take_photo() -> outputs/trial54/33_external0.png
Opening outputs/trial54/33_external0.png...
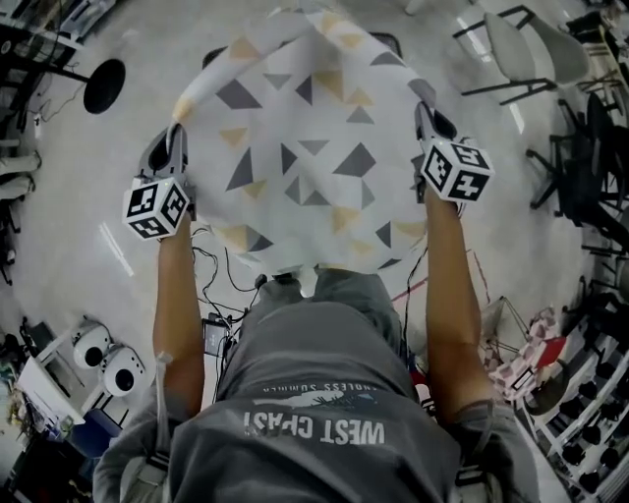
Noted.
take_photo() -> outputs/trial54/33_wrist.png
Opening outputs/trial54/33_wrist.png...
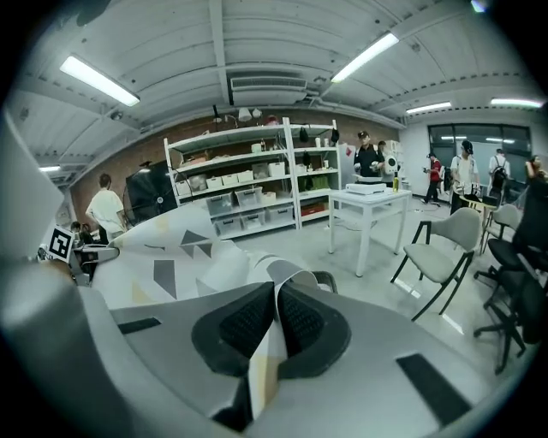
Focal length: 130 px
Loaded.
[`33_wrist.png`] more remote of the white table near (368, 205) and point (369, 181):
Point (369, 181).
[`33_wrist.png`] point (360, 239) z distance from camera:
1.75 meters.
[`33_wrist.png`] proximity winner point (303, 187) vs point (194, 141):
Point (194, 141).
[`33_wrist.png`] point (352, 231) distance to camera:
2.00 meters.
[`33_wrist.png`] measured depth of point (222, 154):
2.37 meters.
